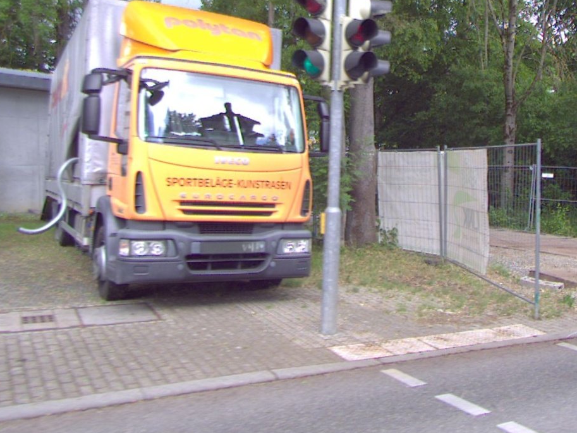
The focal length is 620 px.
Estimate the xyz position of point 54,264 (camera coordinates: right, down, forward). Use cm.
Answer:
(-343, 67, 964)

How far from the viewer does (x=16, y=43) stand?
25.2 meters

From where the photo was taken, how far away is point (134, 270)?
256 inches

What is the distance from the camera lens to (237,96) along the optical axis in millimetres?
8368

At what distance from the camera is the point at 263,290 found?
7.78 meters

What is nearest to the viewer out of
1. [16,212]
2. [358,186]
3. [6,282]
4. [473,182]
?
[6,282]

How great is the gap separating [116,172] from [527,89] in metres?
15.3

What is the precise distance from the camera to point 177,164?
6567mm

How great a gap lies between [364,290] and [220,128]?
276 centimetres

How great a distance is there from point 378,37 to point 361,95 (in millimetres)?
5264

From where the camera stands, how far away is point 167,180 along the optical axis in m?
6.53

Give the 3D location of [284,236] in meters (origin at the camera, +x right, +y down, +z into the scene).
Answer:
(-0.03, 0.22, 7.20)

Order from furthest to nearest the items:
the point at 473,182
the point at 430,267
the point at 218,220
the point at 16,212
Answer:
1. the point at 16,212
2. the point at 430,267
3. the point at 473,182
4. the point at 218,220

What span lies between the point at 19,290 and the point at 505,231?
1131 cm

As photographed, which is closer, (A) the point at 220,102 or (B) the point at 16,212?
(A) the point at 220,102

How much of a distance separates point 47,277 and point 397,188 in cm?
585

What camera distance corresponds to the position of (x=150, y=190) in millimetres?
6481

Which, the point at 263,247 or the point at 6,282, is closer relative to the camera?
the point at 263,247

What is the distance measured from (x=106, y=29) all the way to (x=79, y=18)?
1.65 ft

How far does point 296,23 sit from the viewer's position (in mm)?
5721

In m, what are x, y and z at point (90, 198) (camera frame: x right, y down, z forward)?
(-2.44, -0.22, 8.03)

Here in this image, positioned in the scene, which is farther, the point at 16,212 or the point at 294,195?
the point at 16,212

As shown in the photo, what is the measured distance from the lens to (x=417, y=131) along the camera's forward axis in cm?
2688
